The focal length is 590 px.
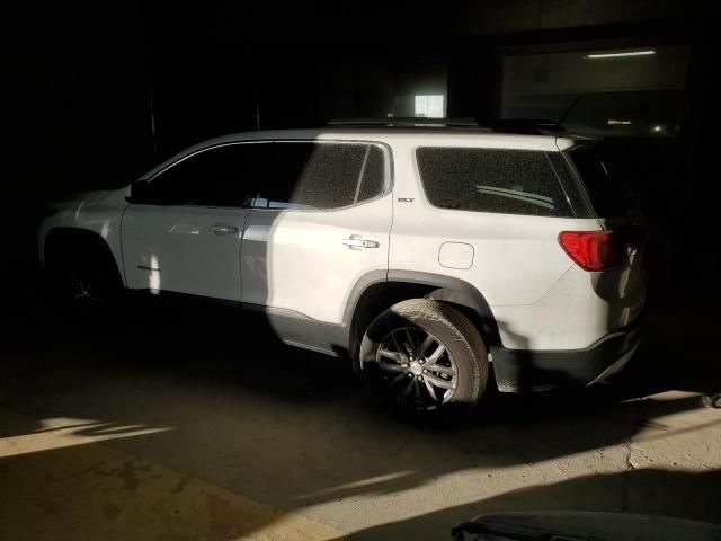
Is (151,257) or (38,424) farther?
(151,257)

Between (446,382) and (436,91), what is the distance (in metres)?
6.78

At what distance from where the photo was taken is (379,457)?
3406mm

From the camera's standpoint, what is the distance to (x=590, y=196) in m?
3.24

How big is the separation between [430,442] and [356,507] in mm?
765

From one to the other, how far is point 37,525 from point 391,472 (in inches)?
69.0

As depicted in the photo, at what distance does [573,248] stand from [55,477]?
119 inches

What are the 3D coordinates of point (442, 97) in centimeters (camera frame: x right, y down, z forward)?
(125, -265, 911)

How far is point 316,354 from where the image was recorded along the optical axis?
16.2 ft

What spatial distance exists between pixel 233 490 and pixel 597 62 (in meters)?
6.68

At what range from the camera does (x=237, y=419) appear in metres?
3.81

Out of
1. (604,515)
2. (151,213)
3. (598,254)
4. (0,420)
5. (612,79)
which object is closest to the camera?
(604,515)

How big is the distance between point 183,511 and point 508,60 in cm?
671

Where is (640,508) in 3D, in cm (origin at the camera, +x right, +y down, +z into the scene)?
(138, 118, 293)

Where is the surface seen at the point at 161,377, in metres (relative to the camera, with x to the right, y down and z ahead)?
(-1.47, 0.79, 4.40)

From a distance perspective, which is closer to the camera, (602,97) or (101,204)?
(101,204)

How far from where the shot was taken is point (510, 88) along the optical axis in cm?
775

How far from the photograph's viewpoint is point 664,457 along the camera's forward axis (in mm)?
3391

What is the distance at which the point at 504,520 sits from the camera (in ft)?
6.46

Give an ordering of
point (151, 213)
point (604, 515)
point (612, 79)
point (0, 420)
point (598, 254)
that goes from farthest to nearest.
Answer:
point (612, 79) → point (151, 213) → point (0, 420) → point (598, 254) → point (604, 515)

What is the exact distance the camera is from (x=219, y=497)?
3.00 meters

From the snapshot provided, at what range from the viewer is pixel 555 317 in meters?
3.26

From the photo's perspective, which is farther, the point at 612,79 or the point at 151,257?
the point at 612,79
